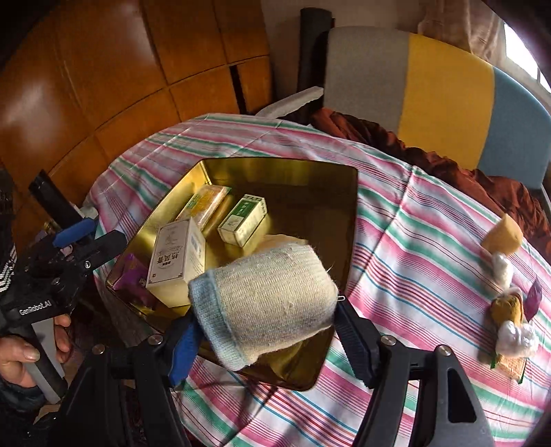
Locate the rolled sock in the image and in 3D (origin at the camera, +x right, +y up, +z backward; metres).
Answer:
(265, 299), at (-0.002, -0.026, -0.090)

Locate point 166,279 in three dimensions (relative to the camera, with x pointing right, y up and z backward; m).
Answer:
(-0.107, -0.041, -0.197)

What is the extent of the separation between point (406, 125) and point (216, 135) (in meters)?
0.735

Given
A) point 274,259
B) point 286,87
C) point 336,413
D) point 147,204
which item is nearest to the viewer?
point 274,259

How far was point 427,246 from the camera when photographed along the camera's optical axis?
0.234 meters

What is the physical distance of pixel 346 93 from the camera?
72.6 centimetres

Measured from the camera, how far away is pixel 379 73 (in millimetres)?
573

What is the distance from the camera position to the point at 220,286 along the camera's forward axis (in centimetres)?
9.3

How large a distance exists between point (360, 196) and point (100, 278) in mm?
468

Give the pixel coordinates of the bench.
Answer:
[447,97]

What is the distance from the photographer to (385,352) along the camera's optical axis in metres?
0.064

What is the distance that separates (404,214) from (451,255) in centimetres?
9.9

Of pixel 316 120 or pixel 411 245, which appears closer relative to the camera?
pixel 411 245

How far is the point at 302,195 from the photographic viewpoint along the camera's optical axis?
0.322 meters

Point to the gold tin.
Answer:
(350, 220)

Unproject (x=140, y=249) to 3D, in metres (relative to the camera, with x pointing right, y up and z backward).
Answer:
(-0.191, -0.013, -0.268)

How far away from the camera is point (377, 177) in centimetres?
32.3

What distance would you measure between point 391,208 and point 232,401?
31.9 cm

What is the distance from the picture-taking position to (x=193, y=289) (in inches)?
3.68

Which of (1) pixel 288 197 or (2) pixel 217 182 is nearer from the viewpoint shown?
(1) pixel 288 197
